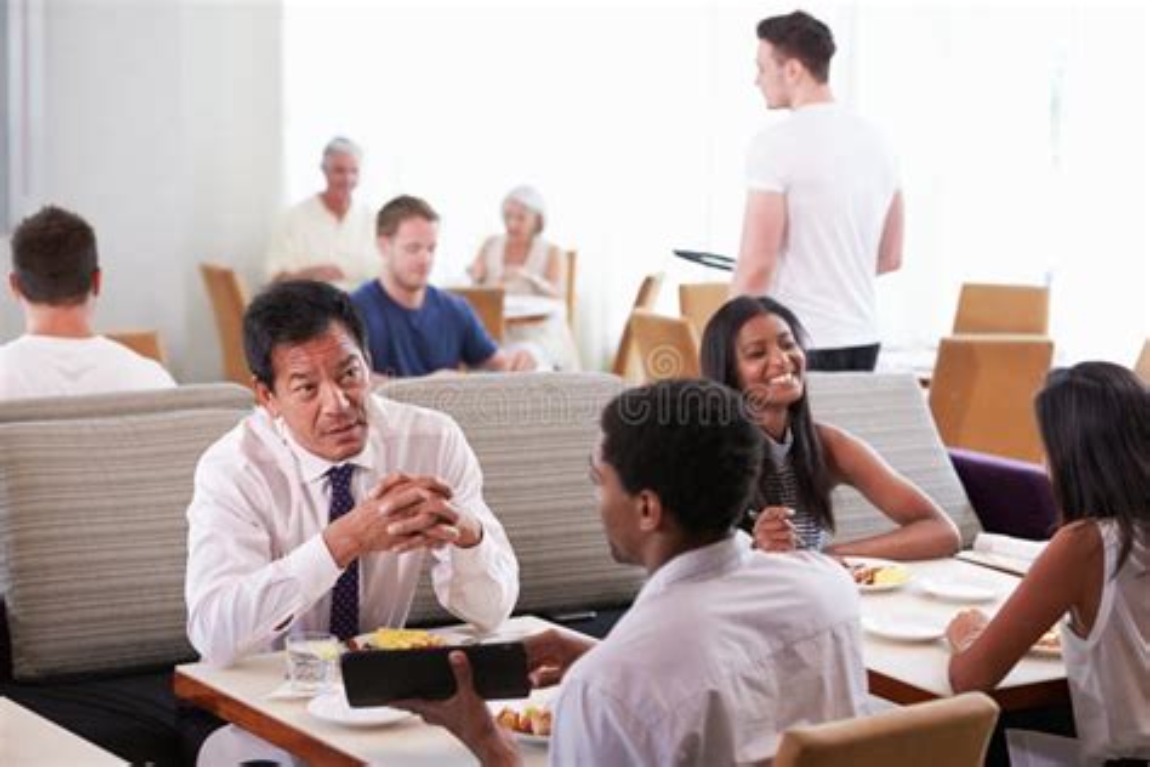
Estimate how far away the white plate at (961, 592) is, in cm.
375.6
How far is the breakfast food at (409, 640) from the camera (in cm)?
314.6
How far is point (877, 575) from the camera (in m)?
3.871
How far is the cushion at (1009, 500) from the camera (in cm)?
486.3
